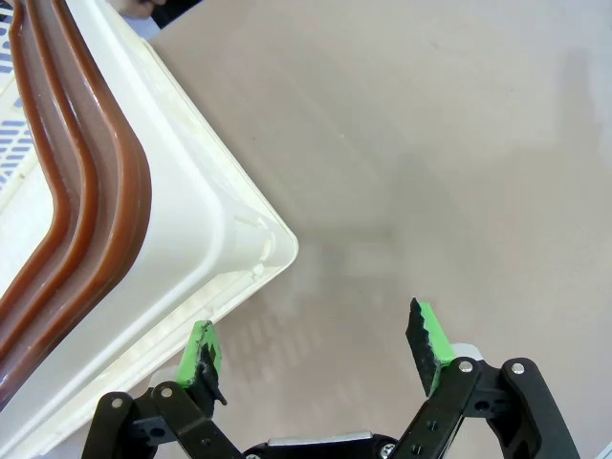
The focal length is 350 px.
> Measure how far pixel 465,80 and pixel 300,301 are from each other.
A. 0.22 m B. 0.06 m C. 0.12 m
A
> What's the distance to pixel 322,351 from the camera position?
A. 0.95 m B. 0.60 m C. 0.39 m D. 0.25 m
D
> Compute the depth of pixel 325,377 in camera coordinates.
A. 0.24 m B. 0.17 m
A
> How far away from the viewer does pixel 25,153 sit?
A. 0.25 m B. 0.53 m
A
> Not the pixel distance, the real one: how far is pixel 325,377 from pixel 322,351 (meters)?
0.02 m
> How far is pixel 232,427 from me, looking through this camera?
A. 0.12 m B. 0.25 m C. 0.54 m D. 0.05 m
B
